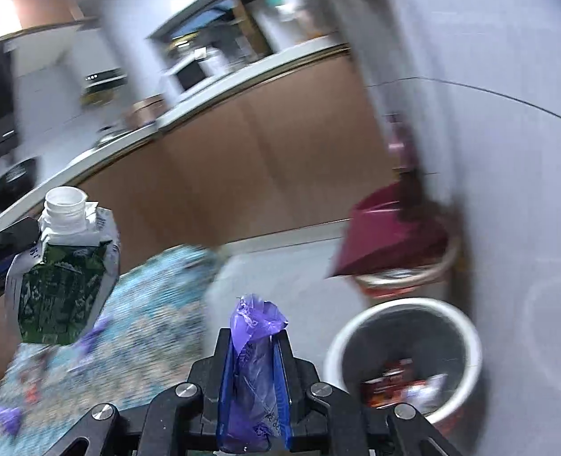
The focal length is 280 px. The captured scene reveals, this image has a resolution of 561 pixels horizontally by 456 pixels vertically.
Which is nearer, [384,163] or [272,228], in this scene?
[384,163]

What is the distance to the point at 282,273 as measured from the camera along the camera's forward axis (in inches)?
45.20

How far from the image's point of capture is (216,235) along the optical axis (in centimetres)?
140.2

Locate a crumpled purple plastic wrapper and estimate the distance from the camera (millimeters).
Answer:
(252, 359), 93 millimeters

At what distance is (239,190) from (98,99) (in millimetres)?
1201

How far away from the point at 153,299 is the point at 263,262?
90.7 cm

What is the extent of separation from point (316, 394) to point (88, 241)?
14.5 cm

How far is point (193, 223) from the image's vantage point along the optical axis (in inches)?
49.85

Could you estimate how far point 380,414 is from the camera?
62 mm

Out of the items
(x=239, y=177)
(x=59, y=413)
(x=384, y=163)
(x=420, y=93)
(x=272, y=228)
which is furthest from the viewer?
(x=272, y=228)

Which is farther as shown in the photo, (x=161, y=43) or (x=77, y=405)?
(x=161, y=43)

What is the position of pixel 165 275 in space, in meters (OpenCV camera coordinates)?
(-0.202, 0.081, 0.448)

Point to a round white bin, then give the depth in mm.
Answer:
[404,355], 484 mm

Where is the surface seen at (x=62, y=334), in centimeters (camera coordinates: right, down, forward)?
(-16.6, 7.6, 14.9)

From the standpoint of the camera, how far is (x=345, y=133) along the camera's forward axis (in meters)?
0.952

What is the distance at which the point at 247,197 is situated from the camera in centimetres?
122.6

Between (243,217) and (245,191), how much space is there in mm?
141

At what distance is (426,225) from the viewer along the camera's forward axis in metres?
0.471

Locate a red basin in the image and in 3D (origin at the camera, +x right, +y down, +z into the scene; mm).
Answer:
(408, 279), at (246, 89, 477)

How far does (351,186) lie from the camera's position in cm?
106.0
